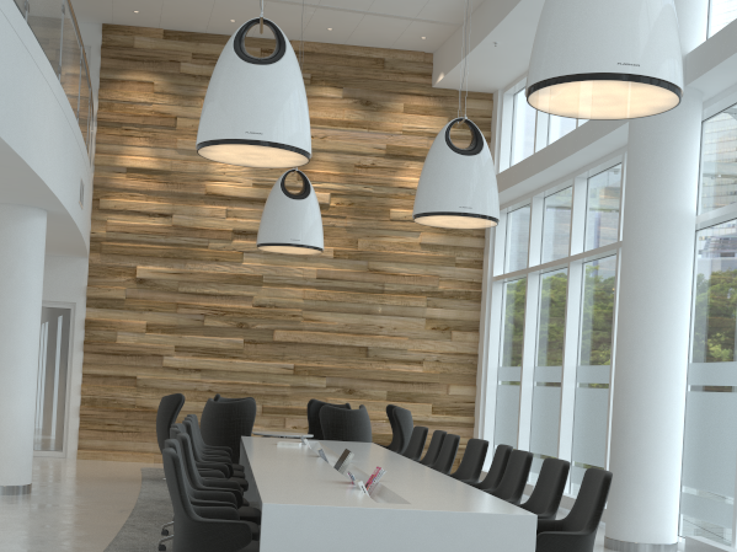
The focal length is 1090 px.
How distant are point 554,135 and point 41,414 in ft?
28.7

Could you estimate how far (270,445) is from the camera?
421 inches

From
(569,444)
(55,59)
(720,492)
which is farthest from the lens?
(569,444)

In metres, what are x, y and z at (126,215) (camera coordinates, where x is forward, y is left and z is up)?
(16.96, 3.73, 0.91)

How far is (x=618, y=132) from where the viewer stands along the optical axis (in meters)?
12.0

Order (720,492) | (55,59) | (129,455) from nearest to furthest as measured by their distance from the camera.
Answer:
(720,492) → (55,59) → (129,455)

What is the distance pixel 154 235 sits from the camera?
1697 cm

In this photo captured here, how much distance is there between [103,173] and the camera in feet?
55.8

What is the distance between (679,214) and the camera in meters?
10.1

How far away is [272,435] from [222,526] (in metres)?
8.33

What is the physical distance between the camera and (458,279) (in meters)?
17.4

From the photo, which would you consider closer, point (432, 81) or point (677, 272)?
point (677, 272)

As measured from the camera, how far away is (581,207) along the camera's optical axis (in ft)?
46.4

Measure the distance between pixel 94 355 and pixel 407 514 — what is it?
11832mm

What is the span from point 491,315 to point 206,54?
6001 mm

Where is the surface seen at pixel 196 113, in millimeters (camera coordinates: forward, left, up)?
(17226, 2667, 2493)

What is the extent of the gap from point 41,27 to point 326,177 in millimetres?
7643

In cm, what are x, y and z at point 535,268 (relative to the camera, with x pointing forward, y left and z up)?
(1532, -234, 9)

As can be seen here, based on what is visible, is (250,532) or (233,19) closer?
(250,532)

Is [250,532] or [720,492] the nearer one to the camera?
[250,532]

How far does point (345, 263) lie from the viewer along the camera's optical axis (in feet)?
56.6

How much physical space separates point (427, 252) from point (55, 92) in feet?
25.8

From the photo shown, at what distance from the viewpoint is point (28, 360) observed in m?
11.7
